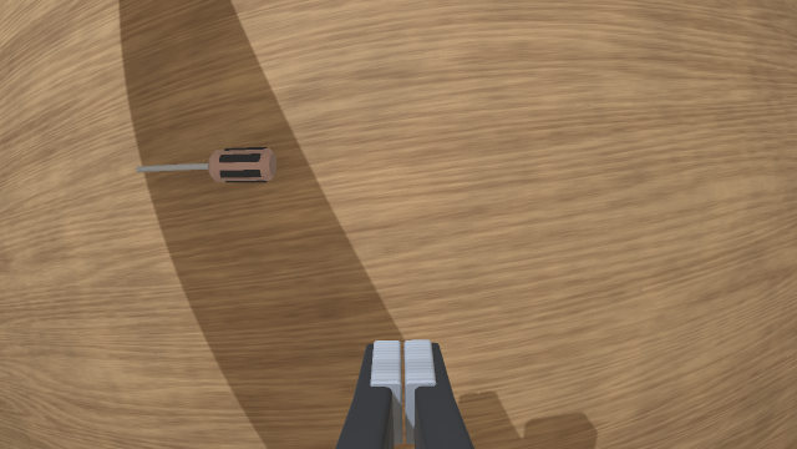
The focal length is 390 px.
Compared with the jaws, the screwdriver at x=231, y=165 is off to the left.
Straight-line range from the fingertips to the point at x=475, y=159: 15.5 cm.
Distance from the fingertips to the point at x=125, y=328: 26.3 cm.
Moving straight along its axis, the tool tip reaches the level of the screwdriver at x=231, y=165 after 12.7 cm.
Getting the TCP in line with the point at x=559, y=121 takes 10.3 cm to the right and 6.6 cm up.
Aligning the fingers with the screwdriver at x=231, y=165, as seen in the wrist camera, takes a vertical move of 4.1 cm up.
